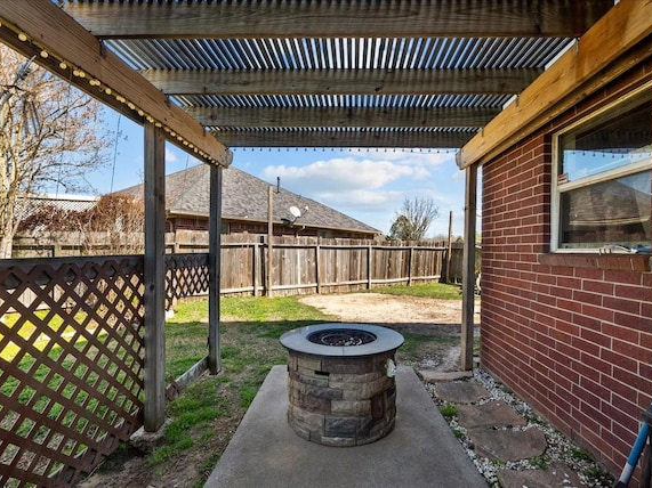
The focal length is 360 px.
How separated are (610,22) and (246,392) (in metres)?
3.98

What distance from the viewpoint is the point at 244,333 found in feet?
19.6

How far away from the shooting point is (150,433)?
113 inches

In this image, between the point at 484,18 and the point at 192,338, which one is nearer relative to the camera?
the point at 484,18

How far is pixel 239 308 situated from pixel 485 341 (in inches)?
215

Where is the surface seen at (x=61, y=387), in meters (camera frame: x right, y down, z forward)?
(-1.59, 0.86, 2.20)

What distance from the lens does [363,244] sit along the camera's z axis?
11721 mm

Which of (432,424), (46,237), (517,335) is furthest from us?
(46,237)

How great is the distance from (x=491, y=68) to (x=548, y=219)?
1.40 meters

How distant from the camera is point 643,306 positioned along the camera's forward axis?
2.03 metres

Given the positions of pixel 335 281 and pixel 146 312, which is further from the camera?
pixel 335 281

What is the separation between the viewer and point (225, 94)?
312cm

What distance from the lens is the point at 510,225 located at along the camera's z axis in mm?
3710

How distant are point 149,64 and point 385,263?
1015 centimetres

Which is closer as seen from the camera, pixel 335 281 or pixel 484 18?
pixel 484 18

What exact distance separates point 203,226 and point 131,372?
385 inches

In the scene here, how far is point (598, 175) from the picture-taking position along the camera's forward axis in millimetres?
2587

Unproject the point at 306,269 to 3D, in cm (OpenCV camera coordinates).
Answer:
(-57, 76, 1060)

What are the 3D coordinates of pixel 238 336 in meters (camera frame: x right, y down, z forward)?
(-1.40, 1.49, 5.76)

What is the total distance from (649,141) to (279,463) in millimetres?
3079

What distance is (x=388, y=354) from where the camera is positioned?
2.64 metres

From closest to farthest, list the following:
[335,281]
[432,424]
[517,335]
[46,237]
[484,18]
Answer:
[484,18], [432,424], [517,335], [46,237], [335,281]

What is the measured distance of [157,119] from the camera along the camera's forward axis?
2856 mm
